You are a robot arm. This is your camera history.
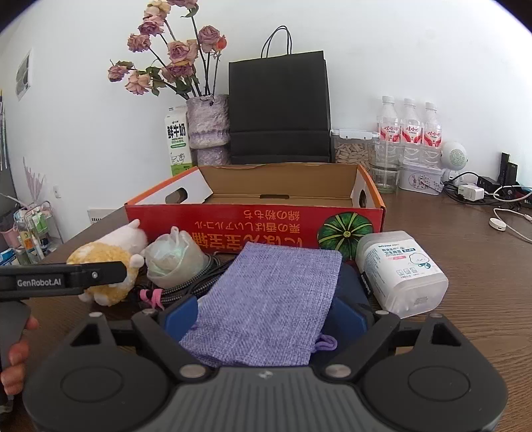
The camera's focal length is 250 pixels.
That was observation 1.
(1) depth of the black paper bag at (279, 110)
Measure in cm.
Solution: 53.6 cm
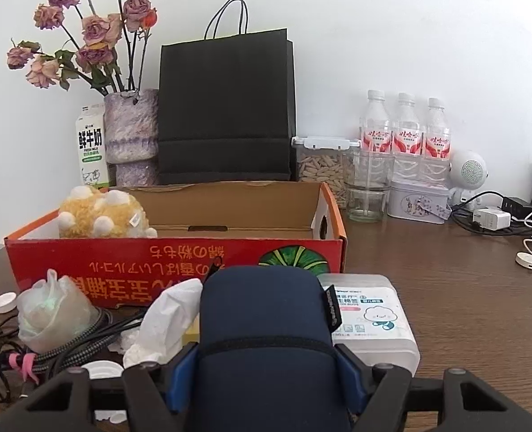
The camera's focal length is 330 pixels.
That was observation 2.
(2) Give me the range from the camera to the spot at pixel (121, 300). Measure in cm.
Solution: 26.3 cm
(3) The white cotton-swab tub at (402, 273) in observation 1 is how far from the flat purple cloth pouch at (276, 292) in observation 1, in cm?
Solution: 10.5 cm
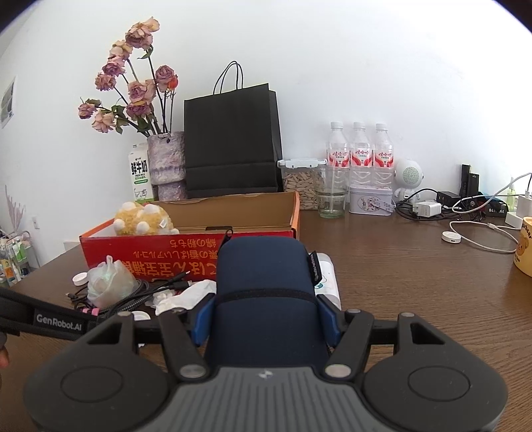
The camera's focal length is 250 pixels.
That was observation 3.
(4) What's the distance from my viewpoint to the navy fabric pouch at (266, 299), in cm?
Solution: 11.9 cm
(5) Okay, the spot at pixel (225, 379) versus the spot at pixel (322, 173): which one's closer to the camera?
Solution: The spot at pixel (225, 379)
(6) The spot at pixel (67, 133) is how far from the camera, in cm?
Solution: 80.4 cm
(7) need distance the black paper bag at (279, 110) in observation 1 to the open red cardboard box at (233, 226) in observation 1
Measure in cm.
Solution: 40.1 cm
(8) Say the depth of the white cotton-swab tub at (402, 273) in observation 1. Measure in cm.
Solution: 18.0 cm
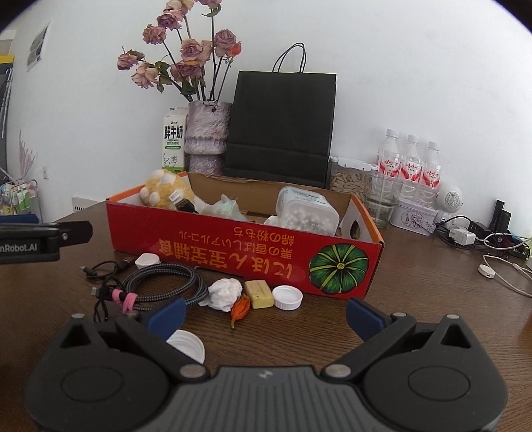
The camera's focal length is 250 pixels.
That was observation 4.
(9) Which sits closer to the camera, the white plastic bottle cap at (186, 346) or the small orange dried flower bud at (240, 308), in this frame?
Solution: The white plastic bottle cap
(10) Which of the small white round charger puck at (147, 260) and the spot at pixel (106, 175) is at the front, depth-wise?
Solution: The small white round charger puck at (147, 260)
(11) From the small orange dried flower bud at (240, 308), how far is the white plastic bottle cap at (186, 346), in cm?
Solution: 5.9 cm
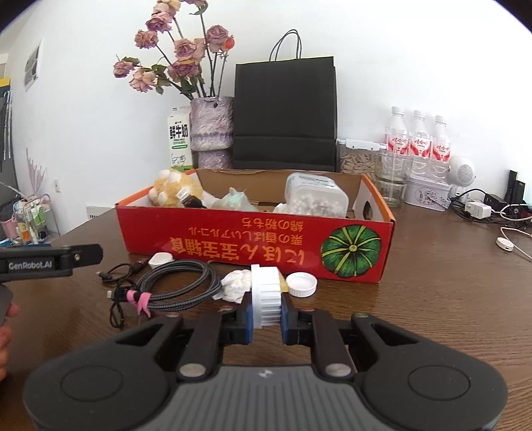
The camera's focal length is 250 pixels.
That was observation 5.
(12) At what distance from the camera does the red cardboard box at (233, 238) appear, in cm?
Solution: 25.2 cm
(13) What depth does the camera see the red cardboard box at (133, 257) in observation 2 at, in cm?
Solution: 24.6 cm
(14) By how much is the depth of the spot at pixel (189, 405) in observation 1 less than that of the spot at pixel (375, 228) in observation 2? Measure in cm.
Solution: 44.5 cm
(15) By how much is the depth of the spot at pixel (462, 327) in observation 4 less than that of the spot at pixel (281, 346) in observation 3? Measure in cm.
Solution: 3.5 cm
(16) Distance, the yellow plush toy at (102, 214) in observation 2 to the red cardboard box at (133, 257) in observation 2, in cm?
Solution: 7.1 cm
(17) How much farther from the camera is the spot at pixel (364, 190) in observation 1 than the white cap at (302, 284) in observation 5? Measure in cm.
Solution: 11.3 cm
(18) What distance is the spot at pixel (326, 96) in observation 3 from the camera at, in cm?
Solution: 58.7 cm
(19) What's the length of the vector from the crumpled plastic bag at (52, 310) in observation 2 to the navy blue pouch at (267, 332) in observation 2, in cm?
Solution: 15.3 cm
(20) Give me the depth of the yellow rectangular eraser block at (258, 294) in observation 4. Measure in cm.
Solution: 23.0 cm
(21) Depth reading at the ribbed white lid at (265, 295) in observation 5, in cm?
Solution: 11.5 cm
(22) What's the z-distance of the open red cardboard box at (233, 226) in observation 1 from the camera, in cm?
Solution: 27.4 cm
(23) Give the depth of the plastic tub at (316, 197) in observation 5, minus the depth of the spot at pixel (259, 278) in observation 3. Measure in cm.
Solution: 12.7 cm
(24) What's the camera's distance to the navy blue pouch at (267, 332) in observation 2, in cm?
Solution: 11.9 cm
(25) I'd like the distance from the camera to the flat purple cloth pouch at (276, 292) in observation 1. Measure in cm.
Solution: 18.2 cm
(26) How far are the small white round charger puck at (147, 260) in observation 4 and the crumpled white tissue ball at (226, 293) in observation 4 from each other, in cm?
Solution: 11.1 cm
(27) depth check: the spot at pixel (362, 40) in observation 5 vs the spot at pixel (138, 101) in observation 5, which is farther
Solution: The spot at pixel (138, 101) in observation 5
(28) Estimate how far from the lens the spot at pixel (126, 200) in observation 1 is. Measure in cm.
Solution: 96.7 cm
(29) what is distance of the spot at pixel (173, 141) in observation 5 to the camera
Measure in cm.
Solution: 64.9 cm
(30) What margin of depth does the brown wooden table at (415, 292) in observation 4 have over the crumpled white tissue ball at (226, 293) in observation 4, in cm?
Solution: 5.7 cm
